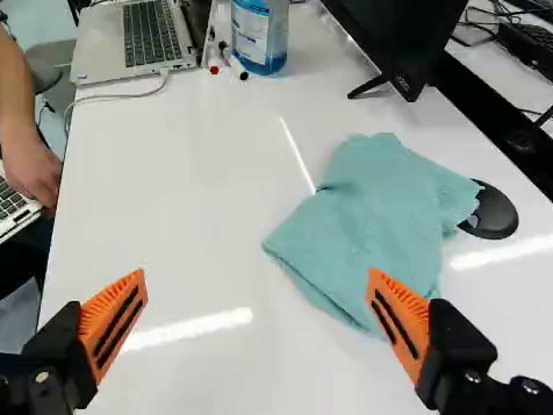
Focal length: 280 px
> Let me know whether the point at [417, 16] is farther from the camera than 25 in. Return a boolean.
false
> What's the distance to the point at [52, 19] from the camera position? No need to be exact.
226 cm
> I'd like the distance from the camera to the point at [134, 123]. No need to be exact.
42 cm
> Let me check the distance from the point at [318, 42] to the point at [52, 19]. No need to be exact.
296 cm
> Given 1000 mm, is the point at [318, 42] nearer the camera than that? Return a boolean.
true
